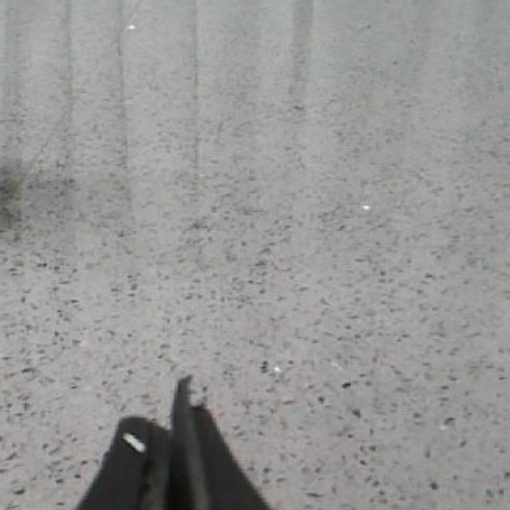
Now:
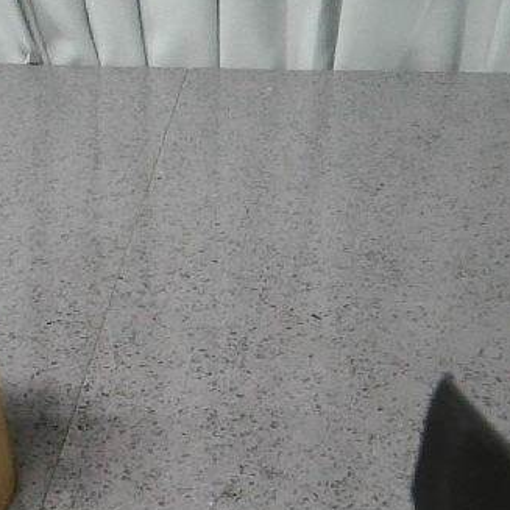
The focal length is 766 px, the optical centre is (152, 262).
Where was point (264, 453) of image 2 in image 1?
[240, 197]
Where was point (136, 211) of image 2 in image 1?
[104, 51]
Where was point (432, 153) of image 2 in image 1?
[420, 8]
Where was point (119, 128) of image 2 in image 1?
[89, 5]
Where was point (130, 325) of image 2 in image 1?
[92, 120]
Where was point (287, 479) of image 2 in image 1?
[267, 214]
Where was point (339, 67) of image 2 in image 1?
out of view
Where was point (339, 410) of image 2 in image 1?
[326, 167]
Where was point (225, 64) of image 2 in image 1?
out of view
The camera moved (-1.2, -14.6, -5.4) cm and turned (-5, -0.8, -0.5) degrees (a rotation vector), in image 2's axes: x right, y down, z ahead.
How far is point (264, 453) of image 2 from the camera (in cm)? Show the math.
Same point in image 1: (240, 197)
Lens distortion: small
Without the rotation = (240, 197) rotated by (5, 0.8, 0.5) degrees = (253, 130)
Parallax in y = 130 − 453 = -323 px
Pixels from centre = 130 − 262 = -132 px
Depth = (focal length × move down − pixels from centre × move ahead) ÷ parallax = (766 × (-14.6) − (-132) × (-5.4)) ÷ (-323) = (-11183.6 − 712.8) ÷ (-323) = -11896.4 ÷ (-323) = 36.8 cm
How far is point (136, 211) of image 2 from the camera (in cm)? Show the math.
Same point in image 1: (104, 51)
Lens distortion: small
Without the rotation = (104, 51) rotated by (5, 0.8, 0.5) degrees = (116, -23)
Parallax in y = -23 − 211 = -234 px
Pixels from centre = -23 − 262 = -285 px
Depth = (focal length × move down − pixels from centre × move ahead) ÷ parallax = (766 × (-14.6) − (-285) × (-5.4)) ÷ (-234) = (-11183.6 − 1539) ÷ (-234) = -12722.6 ÷ (-234) = 54.4 cm
